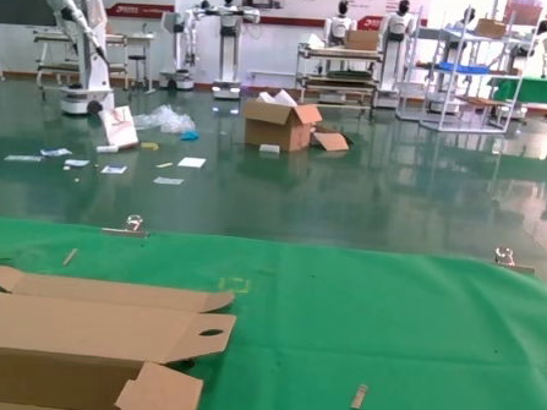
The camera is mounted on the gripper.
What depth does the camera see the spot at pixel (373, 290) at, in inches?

Depth: 25.0 in.

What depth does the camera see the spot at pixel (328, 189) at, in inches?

Depth: 133.2 in.

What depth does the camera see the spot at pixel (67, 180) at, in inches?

Depth: 126.2 in.

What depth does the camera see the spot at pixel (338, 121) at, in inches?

Depth: 206.6 in.

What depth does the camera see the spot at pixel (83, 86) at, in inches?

Depth: 186.9 in.

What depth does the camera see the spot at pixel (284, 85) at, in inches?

Depth: 231.4 in.

